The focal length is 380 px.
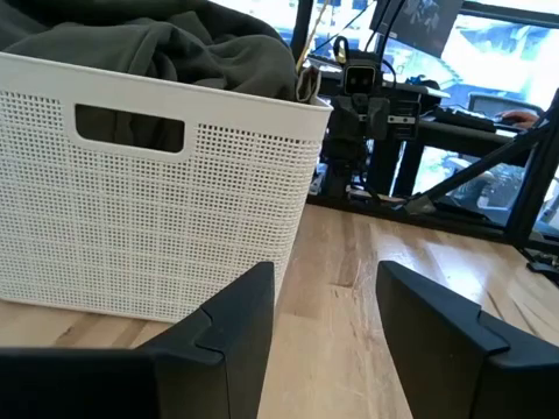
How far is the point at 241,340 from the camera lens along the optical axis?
6.8 centimetres

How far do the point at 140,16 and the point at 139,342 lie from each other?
1.200ft

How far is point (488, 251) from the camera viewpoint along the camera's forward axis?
2.240 feet

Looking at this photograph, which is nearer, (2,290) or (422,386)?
(422,386)

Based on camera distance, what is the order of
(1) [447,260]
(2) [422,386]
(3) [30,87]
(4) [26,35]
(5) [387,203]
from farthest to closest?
(5) [387,203], (1) [447,260], (4) [26,35], (3) [30,87], (2) [422,386]

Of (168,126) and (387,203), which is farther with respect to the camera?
(387,203)

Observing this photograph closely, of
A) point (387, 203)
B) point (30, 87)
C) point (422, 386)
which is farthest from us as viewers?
point (387, 203)

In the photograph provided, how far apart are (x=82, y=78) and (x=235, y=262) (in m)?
0.176

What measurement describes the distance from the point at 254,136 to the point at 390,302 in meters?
0.193

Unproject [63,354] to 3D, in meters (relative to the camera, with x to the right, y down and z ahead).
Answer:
(-0.021, 0.014, 0.037)

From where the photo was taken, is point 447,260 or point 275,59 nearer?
point 275,59

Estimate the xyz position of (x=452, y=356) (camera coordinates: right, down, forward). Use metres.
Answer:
(0.029, 0.025, 0.063)

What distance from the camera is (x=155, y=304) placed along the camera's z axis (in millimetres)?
346

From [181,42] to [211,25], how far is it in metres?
0.156

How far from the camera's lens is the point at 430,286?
0.082 meters

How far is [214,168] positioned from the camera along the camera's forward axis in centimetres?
27.6

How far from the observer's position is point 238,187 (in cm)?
28.2

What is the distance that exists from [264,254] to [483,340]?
0.256 metres

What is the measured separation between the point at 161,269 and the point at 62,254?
0.085m

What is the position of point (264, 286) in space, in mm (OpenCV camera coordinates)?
(-3, 18, 87)

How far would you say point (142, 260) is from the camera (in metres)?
0.320

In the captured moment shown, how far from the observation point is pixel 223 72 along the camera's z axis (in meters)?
0.348

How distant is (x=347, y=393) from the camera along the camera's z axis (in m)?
0.318
